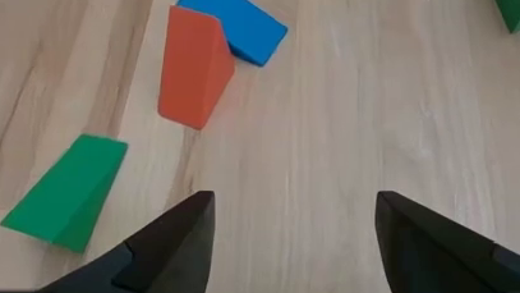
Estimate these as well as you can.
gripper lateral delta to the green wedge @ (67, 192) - Left: 10.3 cm.
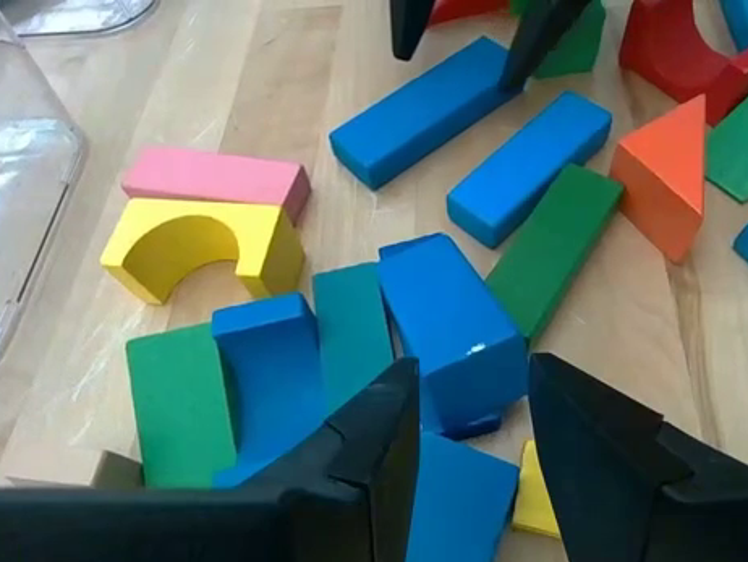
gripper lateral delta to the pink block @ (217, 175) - Left: 9.3 cm.
